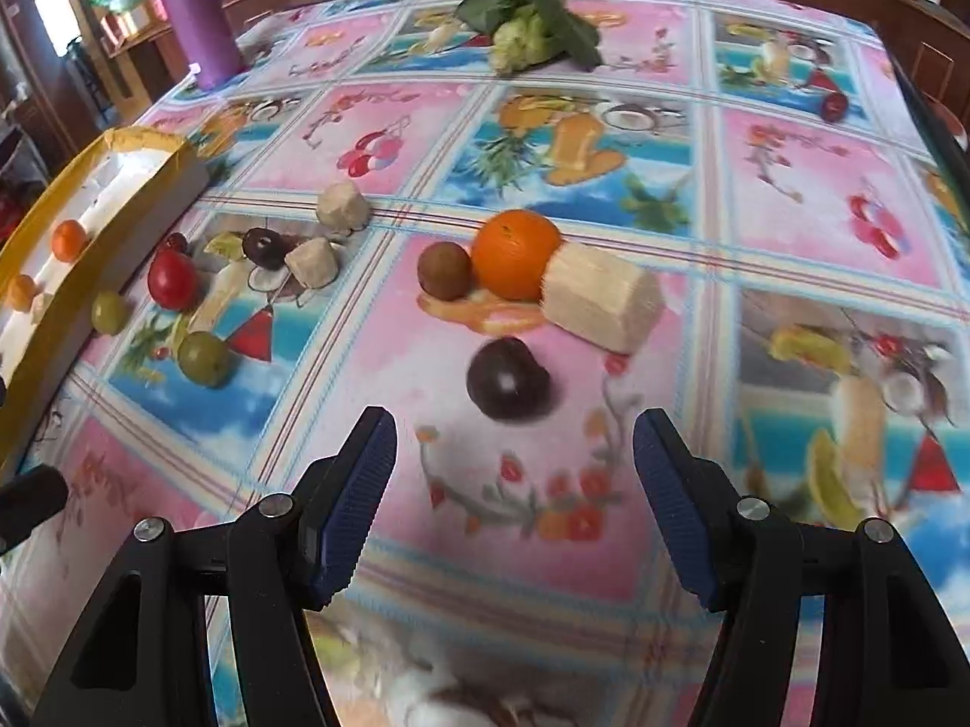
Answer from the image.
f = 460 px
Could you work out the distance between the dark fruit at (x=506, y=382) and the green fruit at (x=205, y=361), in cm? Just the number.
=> 12.6
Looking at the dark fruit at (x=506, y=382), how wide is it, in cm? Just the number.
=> 2.4
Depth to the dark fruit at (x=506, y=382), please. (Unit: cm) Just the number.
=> 14.0
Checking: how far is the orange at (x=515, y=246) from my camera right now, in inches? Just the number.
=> 6.4
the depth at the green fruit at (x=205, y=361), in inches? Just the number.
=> 6.3
